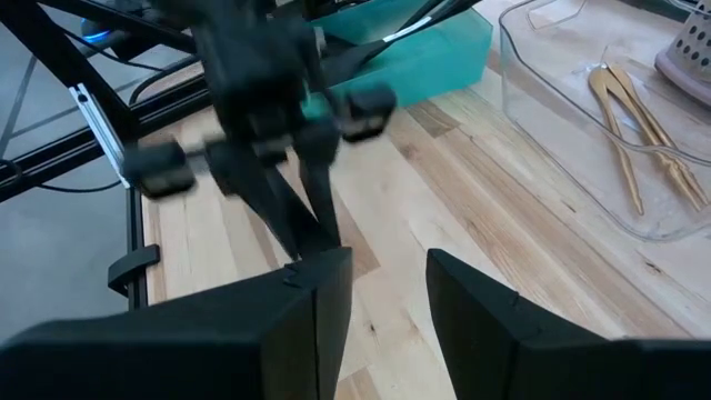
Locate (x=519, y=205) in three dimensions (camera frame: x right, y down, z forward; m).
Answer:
(0.159, 0.003, 0.351)

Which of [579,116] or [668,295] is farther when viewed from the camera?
[579,116]

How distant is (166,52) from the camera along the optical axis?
0.752 m

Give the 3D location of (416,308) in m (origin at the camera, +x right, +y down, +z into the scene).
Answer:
(0.051, 0.092, 0.311)

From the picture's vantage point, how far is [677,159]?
340 mm

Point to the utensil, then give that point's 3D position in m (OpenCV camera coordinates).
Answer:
(302,211), at (-0.035, 0.006, 0.233)

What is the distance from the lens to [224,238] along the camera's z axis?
1.343ft

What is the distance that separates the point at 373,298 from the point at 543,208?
18.3 centimetres

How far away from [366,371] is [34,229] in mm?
2474

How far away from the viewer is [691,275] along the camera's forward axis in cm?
27.9

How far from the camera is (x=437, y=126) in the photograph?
1.453 ft

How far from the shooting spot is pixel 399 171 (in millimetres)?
412

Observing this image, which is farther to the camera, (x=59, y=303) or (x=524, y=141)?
(x=59, y=303)

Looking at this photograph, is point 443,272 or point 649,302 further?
point 649,302

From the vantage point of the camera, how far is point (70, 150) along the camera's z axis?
0.580 meters

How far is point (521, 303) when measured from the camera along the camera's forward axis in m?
0.069

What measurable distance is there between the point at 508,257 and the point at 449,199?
0.083m
